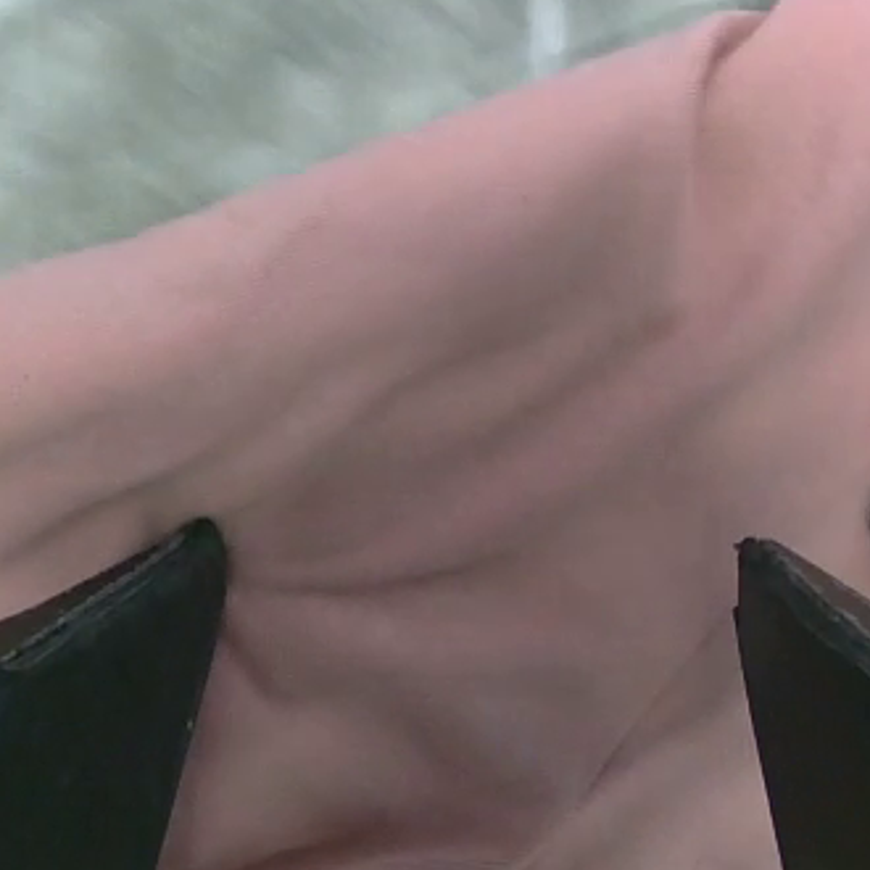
1. Going 2 inches along the direction the fingers point: short of the pink cloth located at (x=483, y=380) still?
Nope.
